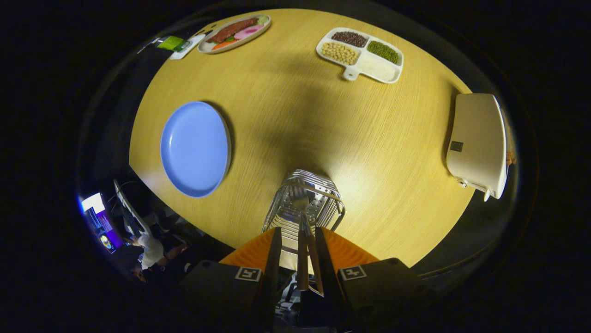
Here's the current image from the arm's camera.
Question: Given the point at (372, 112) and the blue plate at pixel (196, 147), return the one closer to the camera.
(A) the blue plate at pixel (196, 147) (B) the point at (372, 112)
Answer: (B) the point at (372, 112)

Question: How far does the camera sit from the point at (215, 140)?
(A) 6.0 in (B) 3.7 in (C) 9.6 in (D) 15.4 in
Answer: (C) 9.6 in

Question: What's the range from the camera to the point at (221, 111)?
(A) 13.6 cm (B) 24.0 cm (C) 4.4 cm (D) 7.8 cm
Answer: (B) 24.0 cm

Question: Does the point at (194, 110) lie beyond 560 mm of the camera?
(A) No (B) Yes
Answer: (A) No

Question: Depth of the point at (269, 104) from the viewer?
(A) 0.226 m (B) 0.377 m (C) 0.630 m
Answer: (A) 0.226 m

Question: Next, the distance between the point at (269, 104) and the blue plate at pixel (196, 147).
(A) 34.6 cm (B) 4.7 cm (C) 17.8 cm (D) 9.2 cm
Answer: (C) 17.8 cm

